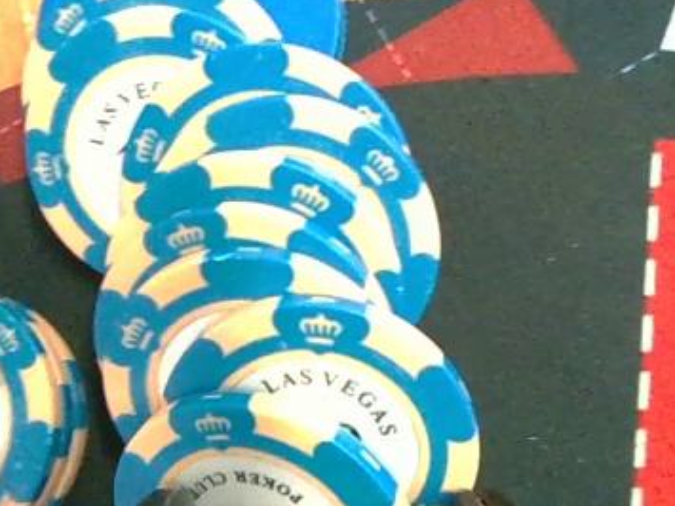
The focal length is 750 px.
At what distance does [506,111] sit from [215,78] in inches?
1.68

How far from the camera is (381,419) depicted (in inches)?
3.46

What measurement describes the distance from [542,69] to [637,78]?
0.01 m

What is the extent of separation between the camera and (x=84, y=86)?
0.330 feet

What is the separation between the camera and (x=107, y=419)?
109mm

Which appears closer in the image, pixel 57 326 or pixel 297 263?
pixel 297 263

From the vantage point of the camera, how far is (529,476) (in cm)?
10.1

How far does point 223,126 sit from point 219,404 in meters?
0.03

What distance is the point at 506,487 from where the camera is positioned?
0.331 ft

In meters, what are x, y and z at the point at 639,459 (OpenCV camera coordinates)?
(0.040, 0.028, 0.100)

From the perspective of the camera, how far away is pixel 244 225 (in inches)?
3.48

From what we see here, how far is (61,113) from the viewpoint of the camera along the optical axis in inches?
4.01

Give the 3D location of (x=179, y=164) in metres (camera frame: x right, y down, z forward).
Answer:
(-0.020, -0.011, 0.095)

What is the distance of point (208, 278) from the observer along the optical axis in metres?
0.09

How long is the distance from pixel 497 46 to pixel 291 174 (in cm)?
4.2

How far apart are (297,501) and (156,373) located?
2.4 centimetres

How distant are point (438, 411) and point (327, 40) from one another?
0.06 meters

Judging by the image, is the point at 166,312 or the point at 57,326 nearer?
the point at 166,312

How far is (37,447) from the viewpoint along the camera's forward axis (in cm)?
9.9

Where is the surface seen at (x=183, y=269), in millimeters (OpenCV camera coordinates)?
(-18, 2, 88)
